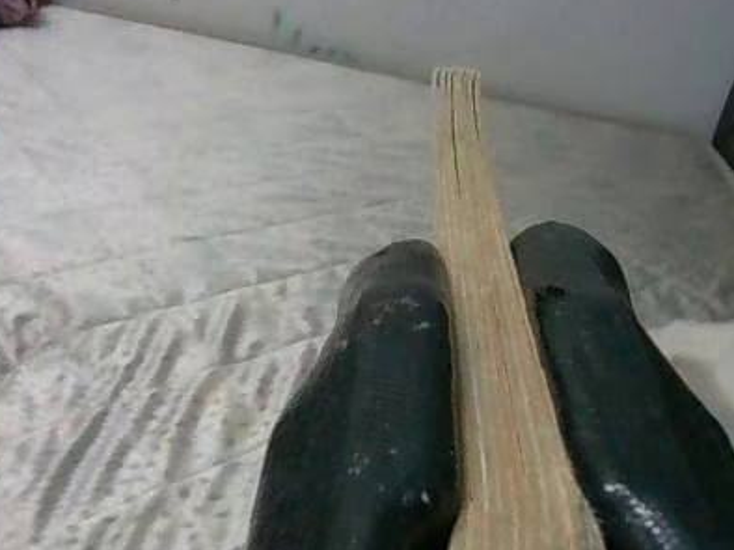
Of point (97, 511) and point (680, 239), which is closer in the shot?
point (97, 511)

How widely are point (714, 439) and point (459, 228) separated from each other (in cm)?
4.3

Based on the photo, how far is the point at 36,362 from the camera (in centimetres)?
64.5

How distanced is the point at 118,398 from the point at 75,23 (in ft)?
2.972

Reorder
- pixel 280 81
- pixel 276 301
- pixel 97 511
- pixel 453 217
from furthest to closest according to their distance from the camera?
1. pixel 280 81
2. pixel 276 301
3. pixel 97 511
4. pixel 453 217

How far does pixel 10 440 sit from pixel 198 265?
0.262 meters

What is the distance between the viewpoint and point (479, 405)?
6.8cm

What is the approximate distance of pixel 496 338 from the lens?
0.075 metres

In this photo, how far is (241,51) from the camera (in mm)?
1329

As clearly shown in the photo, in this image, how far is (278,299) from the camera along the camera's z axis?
759 mm

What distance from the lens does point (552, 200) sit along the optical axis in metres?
1.038

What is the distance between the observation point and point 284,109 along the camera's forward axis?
3.762ft

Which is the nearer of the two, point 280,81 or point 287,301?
point 287,301

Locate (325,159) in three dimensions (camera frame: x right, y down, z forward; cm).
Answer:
(-5.6, -15.7, 102.8)

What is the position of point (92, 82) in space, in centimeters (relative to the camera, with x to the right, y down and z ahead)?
(-39.7, -28.0, 111.8)

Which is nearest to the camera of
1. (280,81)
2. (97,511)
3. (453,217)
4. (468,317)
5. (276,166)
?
(468,317)

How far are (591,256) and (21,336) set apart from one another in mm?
662

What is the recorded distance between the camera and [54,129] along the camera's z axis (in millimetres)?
980

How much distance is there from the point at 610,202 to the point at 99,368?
2.373ft

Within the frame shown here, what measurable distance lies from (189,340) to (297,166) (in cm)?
37.4

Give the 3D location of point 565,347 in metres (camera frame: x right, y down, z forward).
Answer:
(0.019, 0.007, 0.071)

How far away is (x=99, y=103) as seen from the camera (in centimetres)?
106.3
